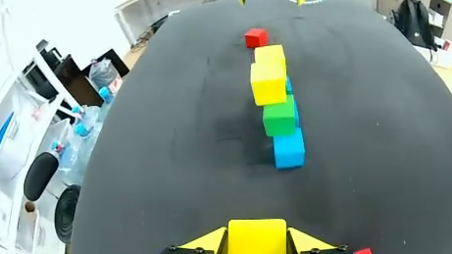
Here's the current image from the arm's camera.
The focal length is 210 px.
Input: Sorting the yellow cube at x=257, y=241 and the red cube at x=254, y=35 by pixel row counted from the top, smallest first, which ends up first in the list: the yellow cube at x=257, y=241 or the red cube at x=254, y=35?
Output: The red cube.
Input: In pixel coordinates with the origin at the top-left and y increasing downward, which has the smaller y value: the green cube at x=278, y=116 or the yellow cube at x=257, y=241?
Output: The green cube.
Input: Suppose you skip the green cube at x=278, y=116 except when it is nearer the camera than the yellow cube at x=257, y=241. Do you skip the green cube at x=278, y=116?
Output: Yes.
